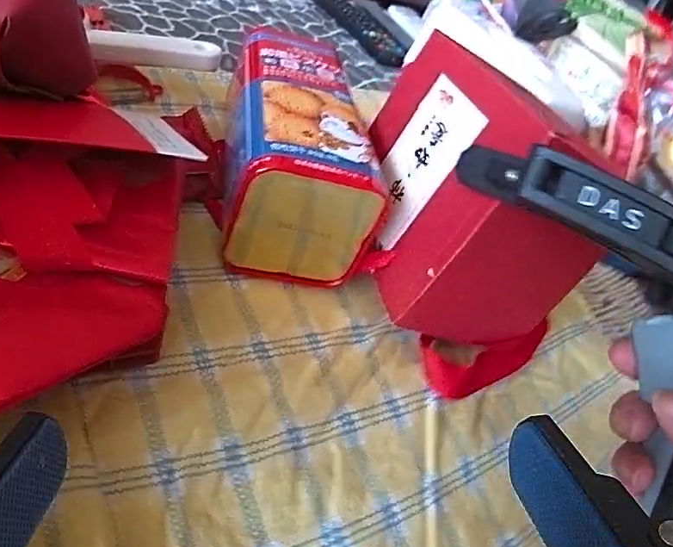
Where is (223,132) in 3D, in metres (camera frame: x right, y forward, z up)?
(-0.075, 0.341, 0.095)

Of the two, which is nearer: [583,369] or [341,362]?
[341,362]

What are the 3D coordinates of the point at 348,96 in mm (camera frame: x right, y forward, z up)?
(8, 287, 99)

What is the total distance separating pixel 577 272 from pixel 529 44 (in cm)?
61.1

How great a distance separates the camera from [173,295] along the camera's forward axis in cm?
24.0

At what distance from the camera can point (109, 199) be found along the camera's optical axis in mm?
196

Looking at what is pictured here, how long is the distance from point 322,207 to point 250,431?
104 mm

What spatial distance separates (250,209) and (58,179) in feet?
0.284

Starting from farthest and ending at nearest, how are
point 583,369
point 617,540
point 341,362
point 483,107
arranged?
point 583,369 > point 341,362 > point 483,107 > point 617,540

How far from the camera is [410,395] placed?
0.266 metres

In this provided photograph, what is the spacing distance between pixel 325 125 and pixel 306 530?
0.184 m

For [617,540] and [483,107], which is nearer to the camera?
[617,540]

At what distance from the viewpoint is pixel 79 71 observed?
0.240 meters

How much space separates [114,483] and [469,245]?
0.564ft

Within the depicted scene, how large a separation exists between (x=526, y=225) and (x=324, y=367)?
0.114 m

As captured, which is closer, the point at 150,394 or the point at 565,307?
the point at 150,394

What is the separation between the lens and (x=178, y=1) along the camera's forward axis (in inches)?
18.02

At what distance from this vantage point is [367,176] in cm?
23.8

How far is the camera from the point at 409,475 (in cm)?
23.3

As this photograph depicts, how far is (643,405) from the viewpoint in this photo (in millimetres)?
170

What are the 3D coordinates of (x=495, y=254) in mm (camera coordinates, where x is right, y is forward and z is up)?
(71, 230, 8)

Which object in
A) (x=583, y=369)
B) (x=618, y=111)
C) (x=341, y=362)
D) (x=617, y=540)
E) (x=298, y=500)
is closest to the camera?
(x=617, y=540)

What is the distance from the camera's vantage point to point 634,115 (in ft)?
1.736
